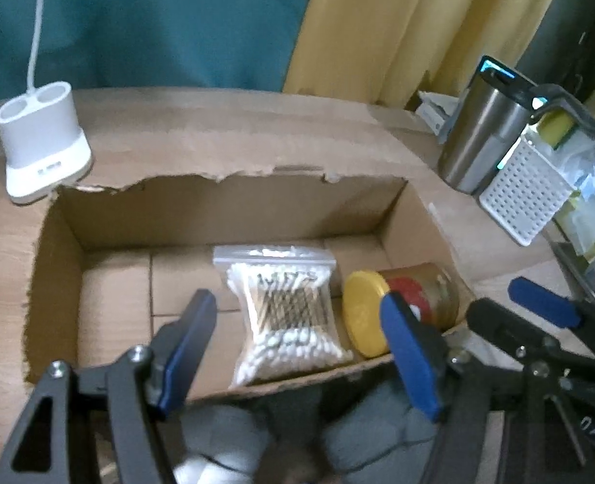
In this picture, how far from the camera is the spot at 170,438?
13.7 cm
Quick check: how far is the spot at 400,42 from the spot at 144,203?
41.7 cm
Of the spot at 400,42 and the spot at 144,203, is the latter farther from the camera? Reply YES or NO.
NO
What's the depth of the spot at 363,92 in this frame?
44.5 cm
How far is the spot at 170,438 located from the spot at 272,293?
11.3 cm
Camera distance of the spot at 200,10?
27.9 cm
